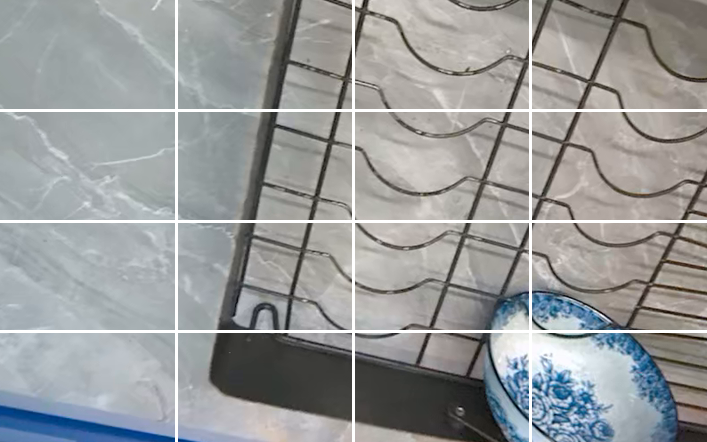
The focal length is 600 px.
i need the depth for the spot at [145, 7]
32.3 cm
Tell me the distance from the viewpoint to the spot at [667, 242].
38.1 cm
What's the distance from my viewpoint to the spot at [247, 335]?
39.9 cm
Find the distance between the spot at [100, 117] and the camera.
35.8 cm
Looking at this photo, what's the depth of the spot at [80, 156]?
37.2 cm
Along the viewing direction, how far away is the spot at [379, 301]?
39.9 cm
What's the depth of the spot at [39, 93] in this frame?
35.3 cm
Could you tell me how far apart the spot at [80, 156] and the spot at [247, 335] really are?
14.3 cm
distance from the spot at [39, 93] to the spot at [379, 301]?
23.0 cm
